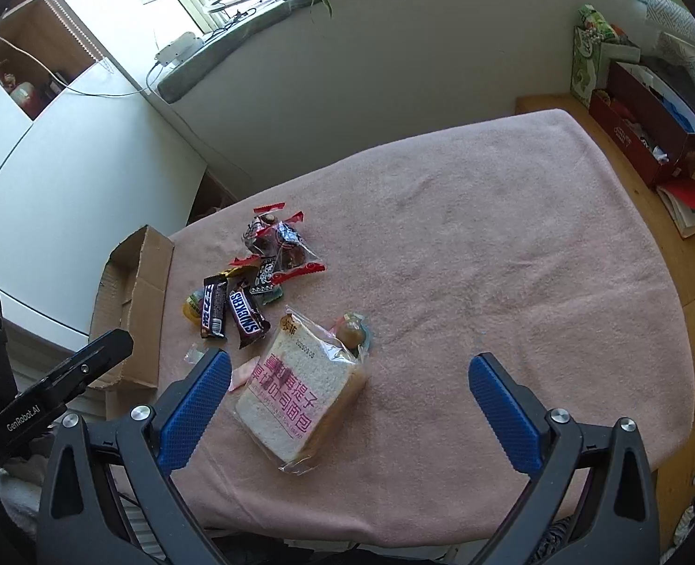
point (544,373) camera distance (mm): 149
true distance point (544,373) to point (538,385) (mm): 9
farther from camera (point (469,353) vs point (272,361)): point (272,361)
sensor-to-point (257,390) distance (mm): 224
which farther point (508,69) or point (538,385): point (508,69)
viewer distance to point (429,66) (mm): 543
